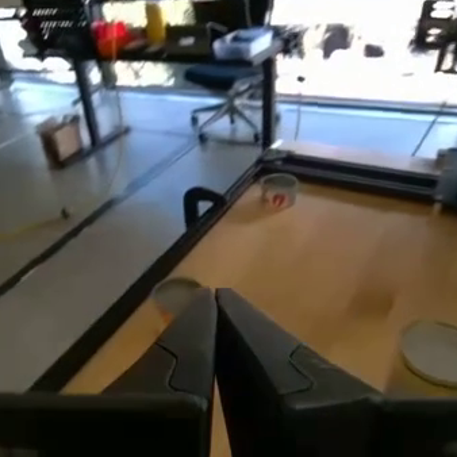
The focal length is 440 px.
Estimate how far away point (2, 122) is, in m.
4.115
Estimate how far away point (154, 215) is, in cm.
247.5
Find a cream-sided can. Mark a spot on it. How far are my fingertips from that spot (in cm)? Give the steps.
Where the fingertips would meet: at (210, 309), depth ≈ 11.0 cm
Cream-sided can: at (279, 183), depth ≈ 76.1 cm
Ahead = object depth - fingertip depth = 76.1 - 11.0 = 65.1 cm
Right of the fingertips ≈ 17.9 cm
Down from the fingertips ≈ -10.6 cm
Total distance = sqrt(ahead^2 + right^2 + down^2) = sqrt(65.1^2 + 17.9^2 + (-10.6)^2) = 68.3 cm
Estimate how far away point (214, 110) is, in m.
3.437
